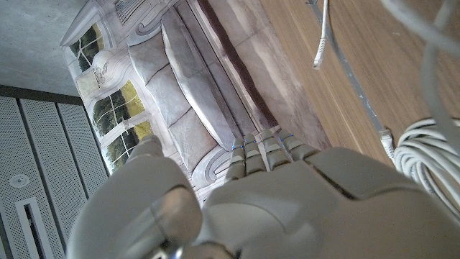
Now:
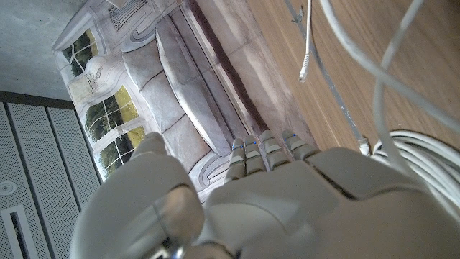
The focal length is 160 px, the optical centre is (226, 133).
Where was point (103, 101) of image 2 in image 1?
[109, 96]
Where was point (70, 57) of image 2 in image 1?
[78, 52]
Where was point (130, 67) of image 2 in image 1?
[136, 61]
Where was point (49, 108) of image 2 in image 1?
[59, 104]
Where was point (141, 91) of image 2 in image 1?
[147, 84]
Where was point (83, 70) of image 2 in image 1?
[90, 65]
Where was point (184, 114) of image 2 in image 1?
[190, 108]
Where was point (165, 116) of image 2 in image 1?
[171, 111]
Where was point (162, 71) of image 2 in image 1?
[167, 64]
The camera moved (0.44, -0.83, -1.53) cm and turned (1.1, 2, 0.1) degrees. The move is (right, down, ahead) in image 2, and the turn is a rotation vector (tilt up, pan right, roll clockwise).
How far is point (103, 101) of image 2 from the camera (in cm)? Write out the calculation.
Match in image 1: (109, 96)
Lens distortion: small
With the camera's turn undone = (109, 96) rotated by (-1.1, -2, -0.1) degrees = (101, 98)
Disparity in y = 98 - 101 = -3 px, too small to triangulate
Depth by eye ≈ 72.4 cm
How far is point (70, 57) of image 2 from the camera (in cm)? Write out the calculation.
Match in image 1: (78, 52)
Lens distortion: small, but non-square pixels can throw off triangulation
Depth by eye ≈ 78.3 cm
